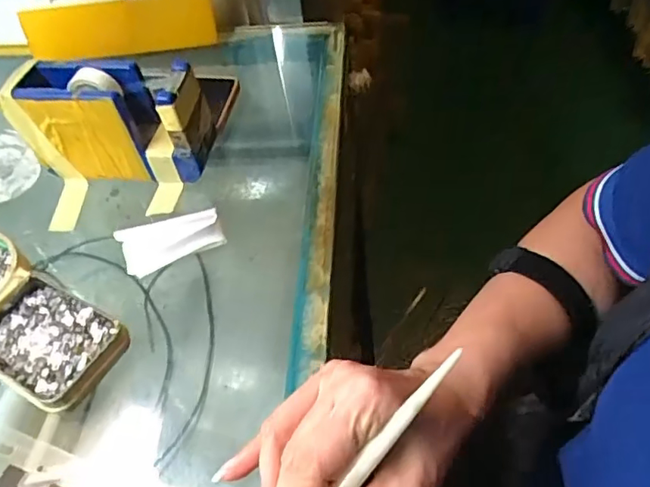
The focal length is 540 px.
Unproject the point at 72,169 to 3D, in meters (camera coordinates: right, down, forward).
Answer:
(-0.198, -0.058, 0.432)

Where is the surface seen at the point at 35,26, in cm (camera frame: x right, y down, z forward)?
(-28.8, -21.6, 55.0)

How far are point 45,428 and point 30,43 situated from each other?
0.422 metres

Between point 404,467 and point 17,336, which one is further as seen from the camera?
point 17,336

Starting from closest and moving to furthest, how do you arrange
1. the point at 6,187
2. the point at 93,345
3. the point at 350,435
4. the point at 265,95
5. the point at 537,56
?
the point at 350,435 < the point at 93,345 < the point at 6,187 < the point at 265,95 < the point at 537,56

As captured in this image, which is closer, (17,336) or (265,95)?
(17,336)

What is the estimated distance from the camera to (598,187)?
1.168 ft

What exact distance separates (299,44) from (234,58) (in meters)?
0.084

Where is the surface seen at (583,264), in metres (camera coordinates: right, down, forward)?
(0.173, 0.014, 0.354)

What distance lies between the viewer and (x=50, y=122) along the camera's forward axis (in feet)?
1.300

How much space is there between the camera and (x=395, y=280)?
4.375ft

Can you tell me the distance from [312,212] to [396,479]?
0.670 ft

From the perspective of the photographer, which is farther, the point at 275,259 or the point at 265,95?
the point at 275,259

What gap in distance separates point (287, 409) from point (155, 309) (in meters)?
0.331

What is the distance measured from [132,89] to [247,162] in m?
0.294

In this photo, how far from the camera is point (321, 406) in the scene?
0.848ft

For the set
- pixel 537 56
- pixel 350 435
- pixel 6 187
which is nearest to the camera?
pixel 350 435

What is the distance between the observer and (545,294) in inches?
13.25

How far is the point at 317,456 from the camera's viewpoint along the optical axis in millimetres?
234

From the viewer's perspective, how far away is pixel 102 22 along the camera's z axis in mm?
558

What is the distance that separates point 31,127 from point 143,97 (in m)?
0.084

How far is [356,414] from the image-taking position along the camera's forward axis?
0.240 m

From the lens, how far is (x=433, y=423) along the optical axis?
0.264 meters
